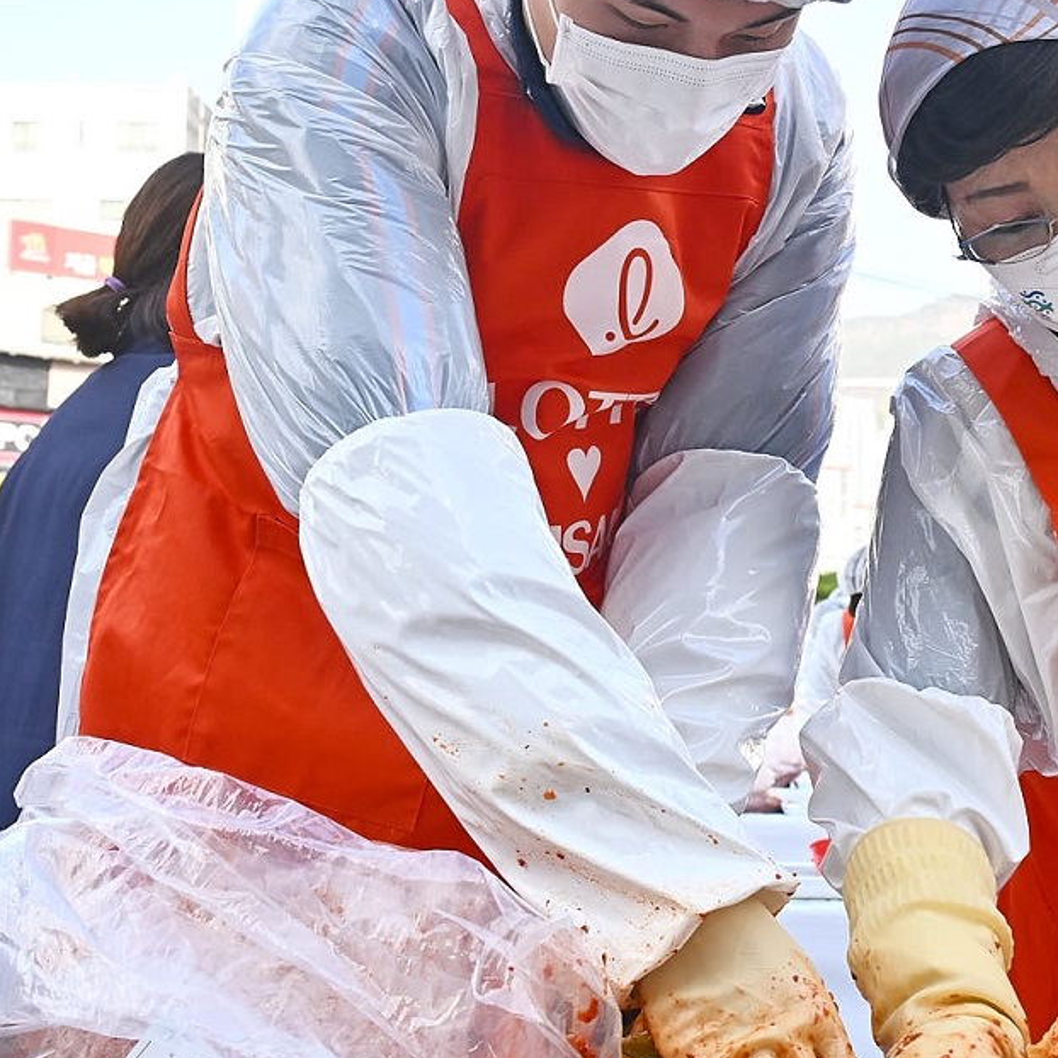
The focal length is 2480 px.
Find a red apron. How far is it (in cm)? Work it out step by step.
Position in the image: (551, 381)
Edge pixels: (167, 747), (754, 114)
Span in pixels = √((754 - 167)² + (747 - 114)²) = 863 px
Real span ≈ 46.0 cm
Distance from the camera = focal length · real span / span in pixels = 2480 · 46.0 / 863 = 132.2 cm
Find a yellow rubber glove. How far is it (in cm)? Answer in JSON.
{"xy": [938, 1011], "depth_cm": 121.1}
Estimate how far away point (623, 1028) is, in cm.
116.7
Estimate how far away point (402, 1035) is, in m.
1.099
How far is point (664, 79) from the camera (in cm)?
126.6
